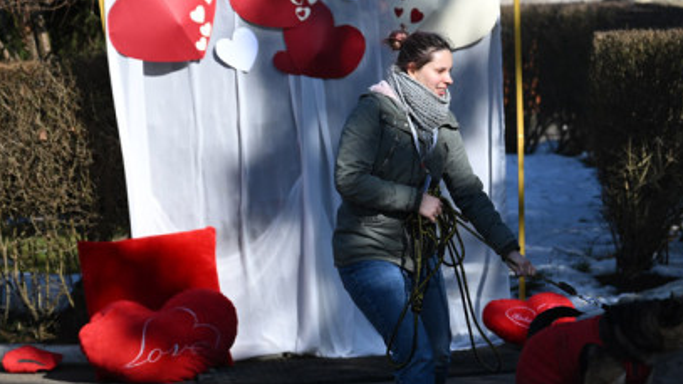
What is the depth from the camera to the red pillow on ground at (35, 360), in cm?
1028.9
